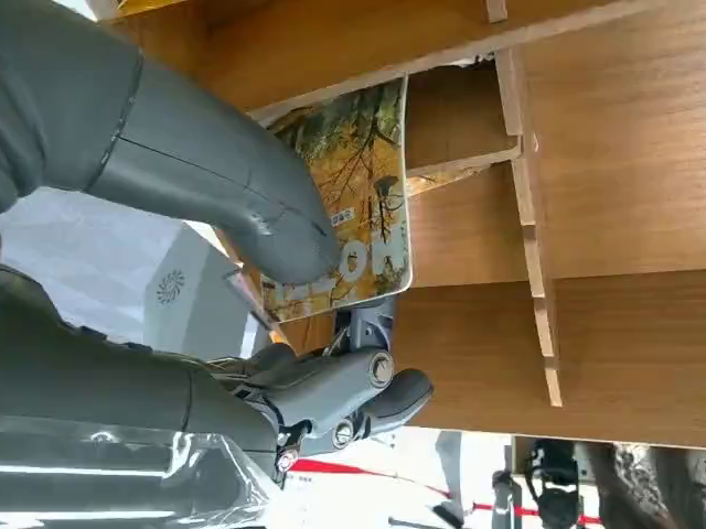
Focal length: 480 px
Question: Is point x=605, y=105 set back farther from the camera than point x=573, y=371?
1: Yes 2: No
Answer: 2

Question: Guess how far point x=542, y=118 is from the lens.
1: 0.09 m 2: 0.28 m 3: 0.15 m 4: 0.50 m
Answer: 3

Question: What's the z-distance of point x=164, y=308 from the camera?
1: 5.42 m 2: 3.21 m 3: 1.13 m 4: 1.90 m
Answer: 3

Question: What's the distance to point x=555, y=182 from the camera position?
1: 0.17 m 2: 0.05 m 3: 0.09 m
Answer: 1

